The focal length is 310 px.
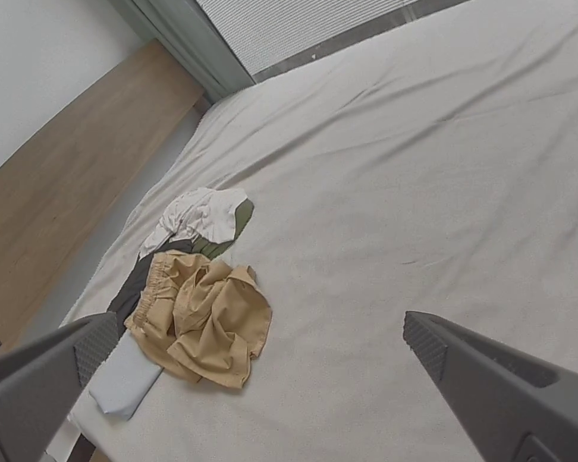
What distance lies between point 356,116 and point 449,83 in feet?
0.794

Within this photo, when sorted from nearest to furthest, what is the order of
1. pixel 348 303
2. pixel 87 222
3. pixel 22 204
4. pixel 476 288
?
pixel 476 288
pixel 348 303
pixel 22 204
pixel 87 222

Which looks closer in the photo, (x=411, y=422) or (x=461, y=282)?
(x=411, y=422)

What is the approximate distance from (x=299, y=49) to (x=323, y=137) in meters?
0.781

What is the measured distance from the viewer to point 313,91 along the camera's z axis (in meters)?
0.980

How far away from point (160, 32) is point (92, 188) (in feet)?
2.706

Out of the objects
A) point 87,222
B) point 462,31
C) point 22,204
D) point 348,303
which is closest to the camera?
point 348,303

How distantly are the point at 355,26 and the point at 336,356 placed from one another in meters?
1.262

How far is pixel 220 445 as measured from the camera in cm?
42.1

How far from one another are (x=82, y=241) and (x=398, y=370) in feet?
3.460

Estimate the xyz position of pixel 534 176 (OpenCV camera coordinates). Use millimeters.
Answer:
(374, -64, 398)

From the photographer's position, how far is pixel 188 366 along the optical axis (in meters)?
0.481

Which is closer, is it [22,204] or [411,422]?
[411,422]

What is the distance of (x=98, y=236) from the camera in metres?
1.044

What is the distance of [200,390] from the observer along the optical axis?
50.2cm

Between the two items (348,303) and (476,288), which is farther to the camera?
(348,303)

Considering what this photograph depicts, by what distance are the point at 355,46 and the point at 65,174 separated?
1.206 meters

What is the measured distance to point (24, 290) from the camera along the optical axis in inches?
31.30

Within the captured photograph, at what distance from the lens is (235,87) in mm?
1418

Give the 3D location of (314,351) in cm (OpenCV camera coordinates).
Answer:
(3.8, 17.7, 45.3)

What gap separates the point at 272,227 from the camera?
66.9 cm

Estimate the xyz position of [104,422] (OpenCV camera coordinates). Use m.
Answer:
(-0.368, 0.422, 0.548)

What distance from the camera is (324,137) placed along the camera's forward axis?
0.762 metres
